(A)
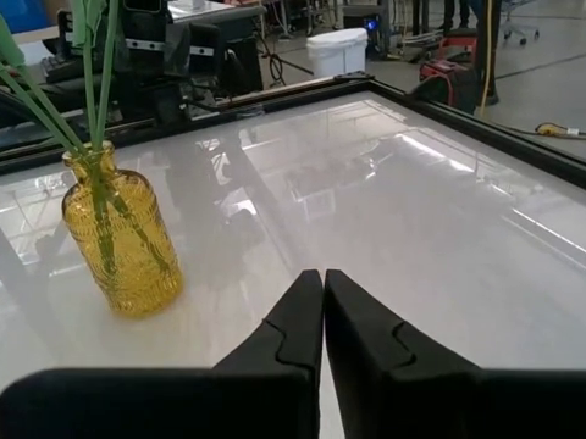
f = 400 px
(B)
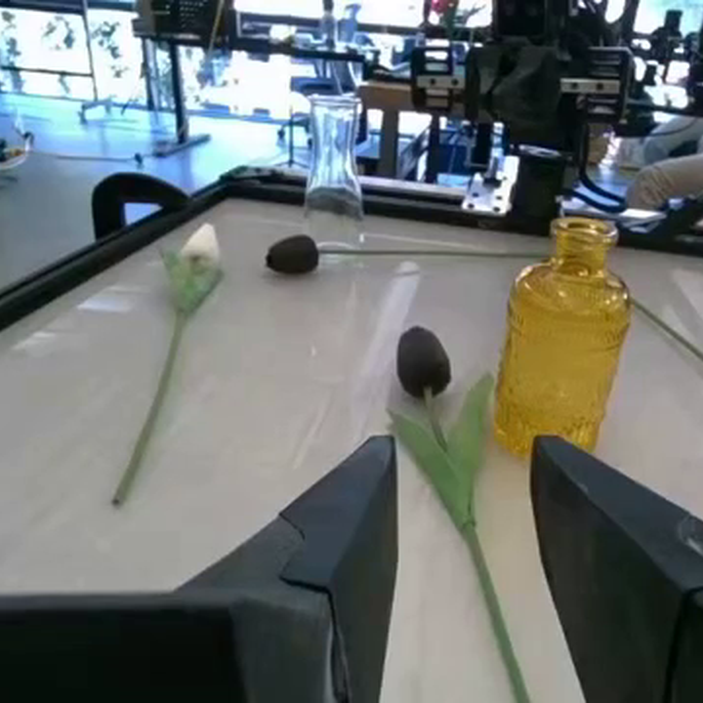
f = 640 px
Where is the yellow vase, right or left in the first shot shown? Left.
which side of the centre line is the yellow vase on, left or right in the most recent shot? Right.
